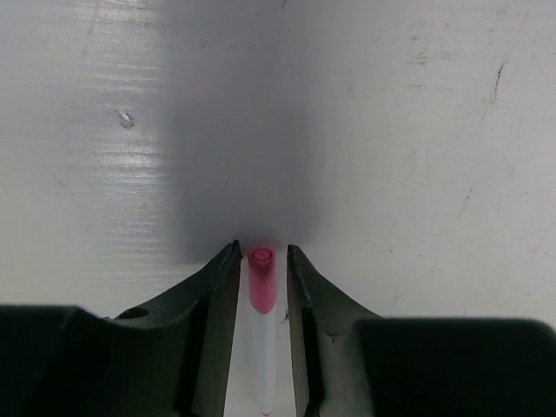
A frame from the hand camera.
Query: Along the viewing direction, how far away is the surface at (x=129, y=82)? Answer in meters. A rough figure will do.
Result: 0.11 m.
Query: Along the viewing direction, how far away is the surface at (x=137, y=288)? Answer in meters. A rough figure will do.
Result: 0.15 m.
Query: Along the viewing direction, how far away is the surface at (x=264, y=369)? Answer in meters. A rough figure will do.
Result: 0.20 m.
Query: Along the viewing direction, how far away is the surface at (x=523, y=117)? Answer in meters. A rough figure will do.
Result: 0.15 m.
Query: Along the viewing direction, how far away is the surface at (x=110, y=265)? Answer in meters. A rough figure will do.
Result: 0.14 m.
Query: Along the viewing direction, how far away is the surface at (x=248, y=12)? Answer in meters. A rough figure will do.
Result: 0.11 m.
